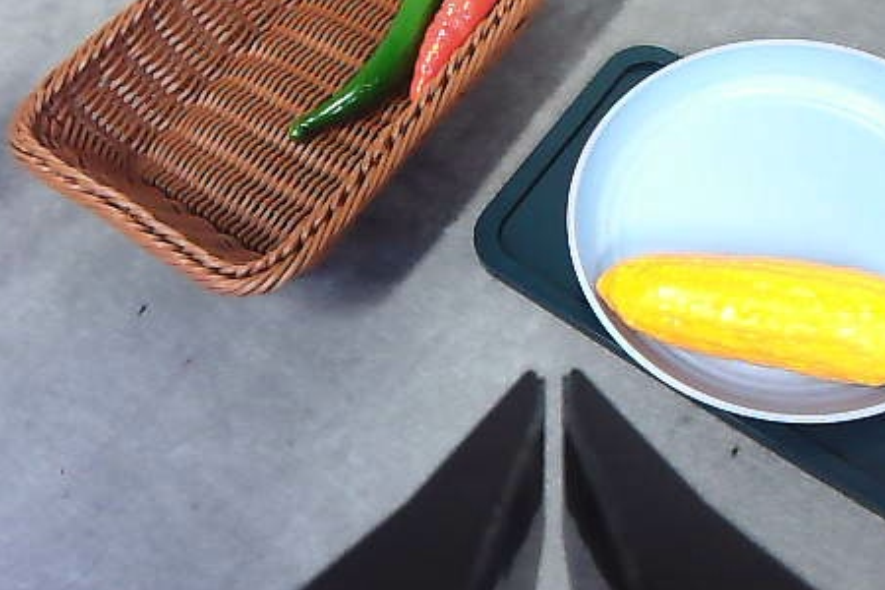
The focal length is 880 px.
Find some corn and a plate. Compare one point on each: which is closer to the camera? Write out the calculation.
Corn: pixel (832, 323), depth: about 35.5 cm
Plate: pixel (801, 148), depth: about 44.7 cm
Compare the depths: 35.5 < 44.7
Answer: corn
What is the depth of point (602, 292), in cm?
39.9
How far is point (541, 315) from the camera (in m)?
0.426
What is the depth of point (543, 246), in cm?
44.3
